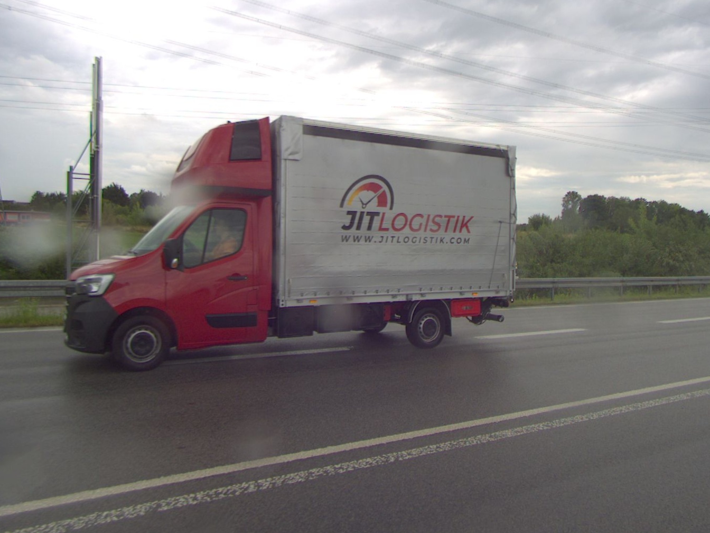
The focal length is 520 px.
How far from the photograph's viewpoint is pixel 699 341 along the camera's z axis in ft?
30.9

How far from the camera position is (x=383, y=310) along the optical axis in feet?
25.7

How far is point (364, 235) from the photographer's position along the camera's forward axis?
7693 mm

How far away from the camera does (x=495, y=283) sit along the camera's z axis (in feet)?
29.1

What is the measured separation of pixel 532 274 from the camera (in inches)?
365

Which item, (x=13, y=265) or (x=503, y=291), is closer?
(x=503, y=291)

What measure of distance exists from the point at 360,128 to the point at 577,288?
14.4 metres

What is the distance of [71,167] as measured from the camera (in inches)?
444

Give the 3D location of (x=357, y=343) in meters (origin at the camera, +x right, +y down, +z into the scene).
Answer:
(0.04, 1.11, 7.79)

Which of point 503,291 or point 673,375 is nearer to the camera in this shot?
point 673,375

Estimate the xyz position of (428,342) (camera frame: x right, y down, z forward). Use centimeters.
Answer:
(120, 118, 851)

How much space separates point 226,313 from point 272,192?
2.23m

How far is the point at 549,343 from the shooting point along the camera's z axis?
8835 millimetres

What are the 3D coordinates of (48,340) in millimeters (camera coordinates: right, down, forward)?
(-4655, 1074, 7884)

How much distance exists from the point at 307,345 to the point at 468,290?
284 centimetres

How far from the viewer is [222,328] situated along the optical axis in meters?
6.77

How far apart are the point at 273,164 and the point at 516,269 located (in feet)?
14.7

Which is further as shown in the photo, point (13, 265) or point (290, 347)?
point (13, 265)

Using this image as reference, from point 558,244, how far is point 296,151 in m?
5.14

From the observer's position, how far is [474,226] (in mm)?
8616

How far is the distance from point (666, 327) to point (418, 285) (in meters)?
6.30

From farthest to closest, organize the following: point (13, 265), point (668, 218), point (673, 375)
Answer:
point (668, 218), point (13, 265), point (673, 375)

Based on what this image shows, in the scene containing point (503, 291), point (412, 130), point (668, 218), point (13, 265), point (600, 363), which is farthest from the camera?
point (668, 218)
